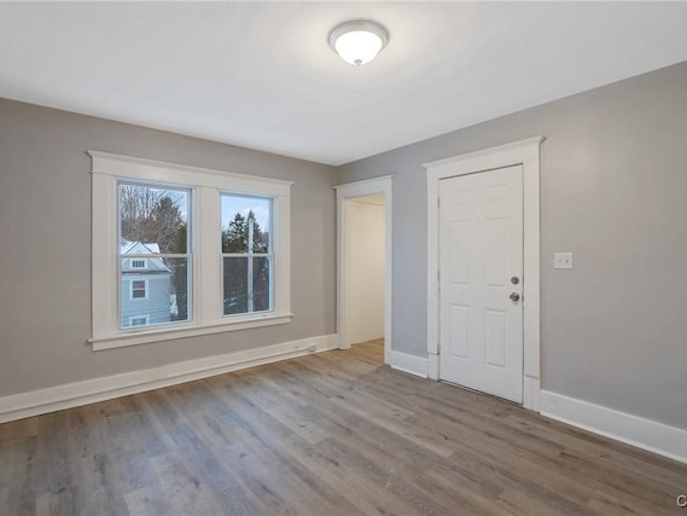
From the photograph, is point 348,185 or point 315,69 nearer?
point 315,69

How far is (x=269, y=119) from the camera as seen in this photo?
10.6 feet

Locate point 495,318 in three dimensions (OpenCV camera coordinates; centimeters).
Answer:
(142, 56, 326)

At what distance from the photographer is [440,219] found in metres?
3.67

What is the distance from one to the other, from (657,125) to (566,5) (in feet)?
4.05

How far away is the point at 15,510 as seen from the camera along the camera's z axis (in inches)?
70.4

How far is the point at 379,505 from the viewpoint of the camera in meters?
1.84

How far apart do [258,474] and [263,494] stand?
0.19m

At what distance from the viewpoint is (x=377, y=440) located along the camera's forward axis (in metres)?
2.49

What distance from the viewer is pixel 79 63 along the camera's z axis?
7.40 ft

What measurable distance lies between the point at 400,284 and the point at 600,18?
111 inches

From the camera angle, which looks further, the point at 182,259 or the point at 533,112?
the point at 182,259

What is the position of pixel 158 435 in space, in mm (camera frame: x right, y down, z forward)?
(-1356, 1304, 2540)

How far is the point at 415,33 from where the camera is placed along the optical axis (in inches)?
78.1

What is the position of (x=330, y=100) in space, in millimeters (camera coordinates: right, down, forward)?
(-109, -1285, 2853)

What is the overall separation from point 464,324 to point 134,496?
2.91 meters

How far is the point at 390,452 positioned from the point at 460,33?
2625mm

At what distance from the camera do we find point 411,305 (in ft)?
13.0

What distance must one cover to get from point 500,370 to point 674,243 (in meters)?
1.61

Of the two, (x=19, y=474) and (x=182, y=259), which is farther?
(x=182, y=259)

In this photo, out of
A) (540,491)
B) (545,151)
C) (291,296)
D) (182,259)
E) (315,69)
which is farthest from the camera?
(291,296)

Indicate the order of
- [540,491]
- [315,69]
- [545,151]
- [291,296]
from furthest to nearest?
[291,296], [545,151], [315,69], [540,491]

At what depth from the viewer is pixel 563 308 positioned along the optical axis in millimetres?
2829
